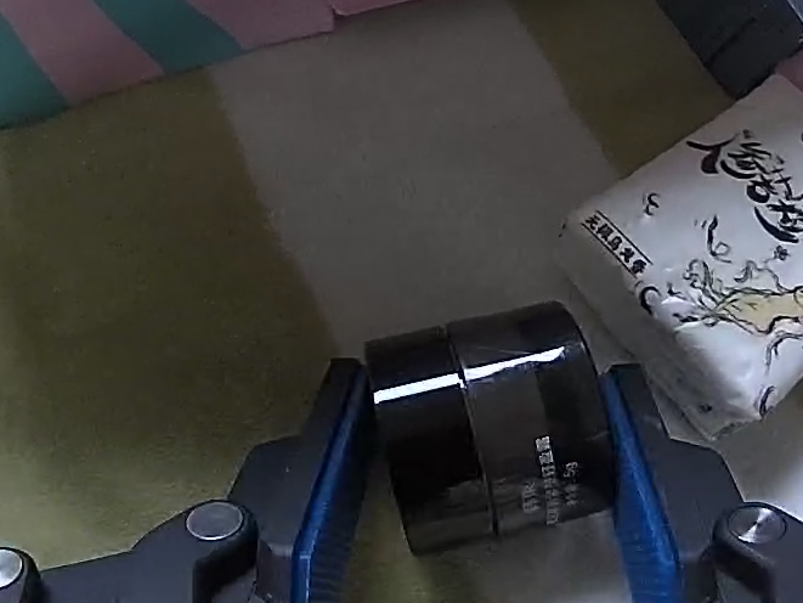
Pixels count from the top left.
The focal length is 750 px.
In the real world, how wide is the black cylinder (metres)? 0.032 meters
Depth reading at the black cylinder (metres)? 0.101 meters
